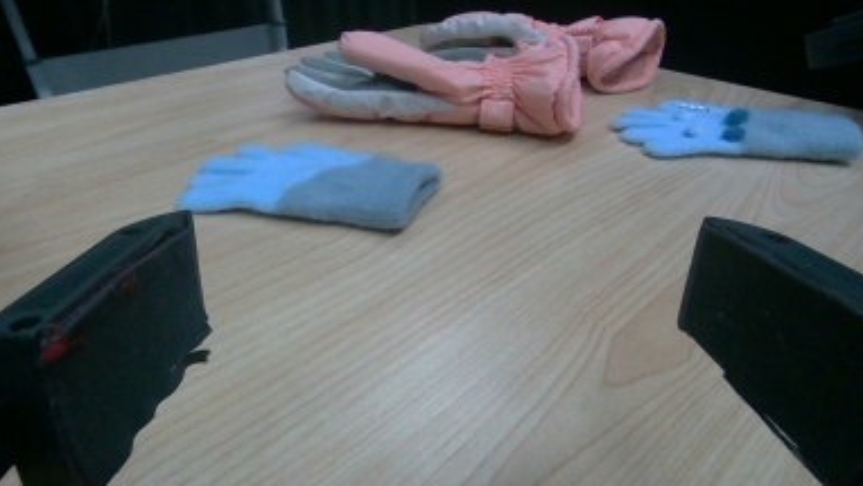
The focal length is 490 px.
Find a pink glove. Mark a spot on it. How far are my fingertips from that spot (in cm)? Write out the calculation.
Where the fingertips would meet: pixel (437, 247), depth ≈ 11.4 cm
Pink glove: pixel (387, 82), depth ≈ 34.4 cm
Ahead = object depth - fingertip depth = 34.4 - 11.4 = 23.0 cm
Right of the fingertips ≈ -1.5 cm
Down from the fingertips ≈ -10.1 cm
Straight-line distance = √(ahead² + right² + down²) = √(23.0² + (-1.5)² + (-10.1)²) = 25.2 cm
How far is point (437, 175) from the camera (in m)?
0.267
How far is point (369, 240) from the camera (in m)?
0.232
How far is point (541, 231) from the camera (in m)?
0.236
